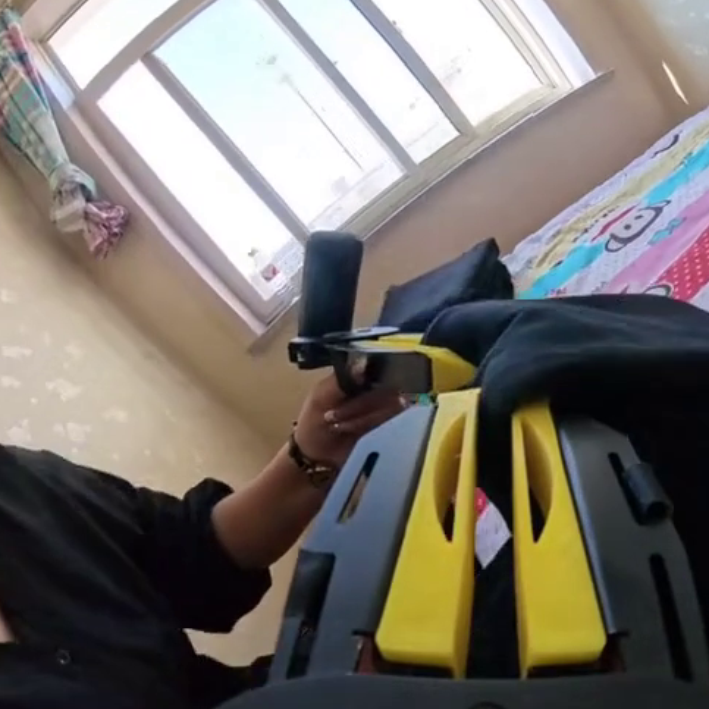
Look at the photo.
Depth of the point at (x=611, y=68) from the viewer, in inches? 46.1 in
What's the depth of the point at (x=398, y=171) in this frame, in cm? 153.1 cm
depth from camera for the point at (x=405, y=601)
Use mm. 62 mm
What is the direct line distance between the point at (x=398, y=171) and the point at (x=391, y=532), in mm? 1639 mm
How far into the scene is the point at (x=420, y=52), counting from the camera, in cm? 140.0 cm
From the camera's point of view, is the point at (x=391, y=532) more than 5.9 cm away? yes
